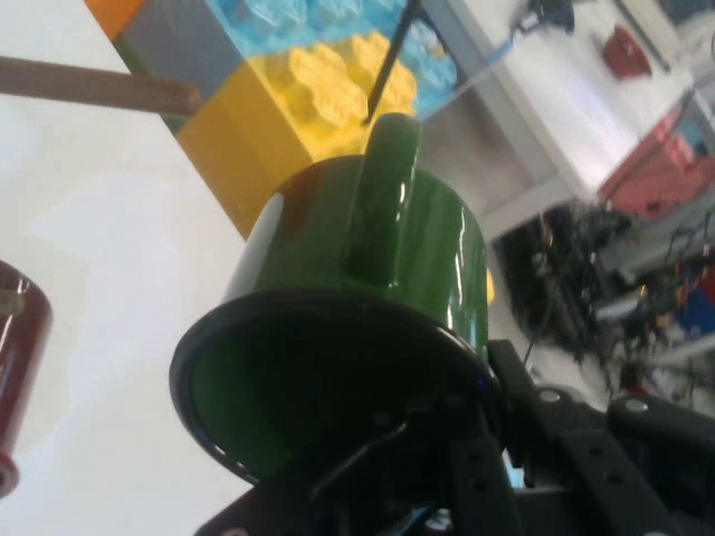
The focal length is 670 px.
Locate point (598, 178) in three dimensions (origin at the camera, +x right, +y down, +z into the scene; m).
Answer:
(0.487, -0.181, 1.382)

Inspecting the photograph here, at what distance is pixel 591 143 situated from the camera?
1441 mm

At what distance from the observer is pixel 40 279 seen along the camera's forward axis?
460 millimetres

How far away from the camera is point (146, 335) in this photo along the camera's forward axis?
0.494 meters

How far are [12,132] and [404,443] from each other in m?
0.462

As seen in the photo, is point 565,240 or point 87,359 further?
point 565,240

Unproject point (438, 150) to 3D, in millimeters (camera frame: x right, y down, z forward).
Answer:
(268, -393, 2265)

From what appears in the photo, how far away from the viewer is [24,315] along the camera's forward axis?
1.121 feet

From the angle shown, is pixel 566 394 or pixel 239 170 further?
pixel 239 170

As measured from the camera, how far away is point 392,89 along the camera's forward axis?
1070 mm

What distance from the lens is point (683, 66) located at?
80.97 inches

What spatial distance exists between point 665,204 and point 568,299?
408mm

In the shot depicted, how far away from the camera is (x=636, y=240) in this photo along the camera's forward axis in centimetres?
213.7

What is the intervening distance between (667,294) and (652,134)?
0.578m

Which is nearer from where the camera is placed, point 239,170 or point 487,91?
point 239,170

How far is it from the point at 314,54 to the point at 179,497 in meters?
0.686

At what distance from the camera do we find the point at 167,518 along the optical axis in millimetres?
446
